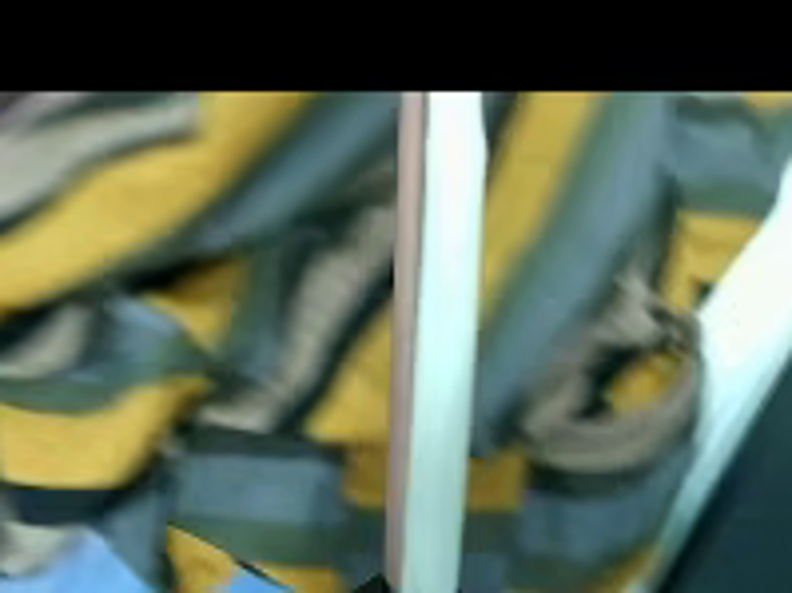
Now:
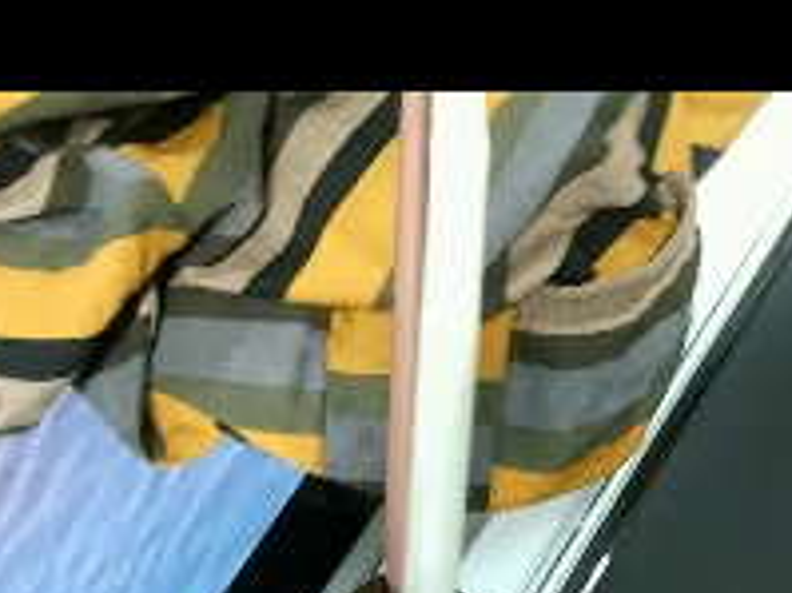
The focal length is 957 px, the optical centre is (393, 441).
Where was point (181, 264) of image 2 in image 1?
[201, 406]
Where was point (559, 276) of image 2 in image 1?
[573, 412]
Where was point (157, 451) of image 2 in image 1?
[173, 587]
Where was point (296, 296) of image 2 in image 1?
[315, 432]
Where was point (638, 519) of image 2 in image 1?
out of view
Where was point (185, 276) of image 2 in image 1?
[205, 416]
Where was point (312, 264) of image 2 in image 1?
[329, 400]
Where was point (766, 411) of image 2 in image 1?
[772, 531]
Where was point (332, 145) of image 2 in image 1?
[345, 285]
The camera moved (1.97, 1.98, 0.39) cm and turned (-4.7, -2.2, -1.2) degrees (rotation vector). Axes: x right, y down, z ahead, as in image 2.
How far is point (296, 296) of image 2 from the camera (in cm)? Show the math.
Same point in image 1: (315, 432)
Lens distortion: small
Without the rotation = (315, 432) rotated by (4.7, 2.2, 1.2) degrees = (353, 352)
Disparity in x = 353 - 296 = 57 px
Pixels from centre = 353 - 393 = -40 px
Depth = (focal length * move right - pixels from centre * move ahead) / disparity = (957 * 1.97 - (-40) * 0.39) / 57 = (1885.29 - (-15.6)) / 57 = 1900.89 / 57 = 33.3 cm
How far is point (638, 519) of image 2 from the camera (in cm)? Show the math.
Same point in image 1: out of view, so can't triangulate
Estimated depth: about 37.3 cm
